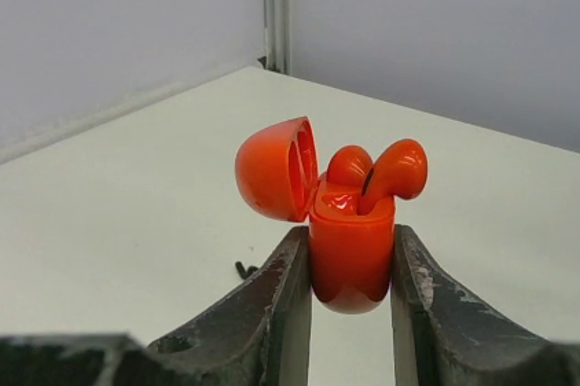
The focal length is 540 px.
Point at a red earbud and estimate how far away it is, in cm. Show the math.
Position in the image: (399, 175)
Edges: (363, 184), (427, 162)
Apparent span = sqrt((427 - 363)^2 + (184 - 162)^2) = 68 px
Physical span: about 1.5 cm
Depth = focal length * physical span / apparent span = 540 * 1.5 / 68 = 11.9 cm
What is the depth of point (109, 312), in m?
0.421
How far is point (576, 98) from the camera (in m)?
0.748
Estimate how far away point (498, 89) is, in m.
0.802
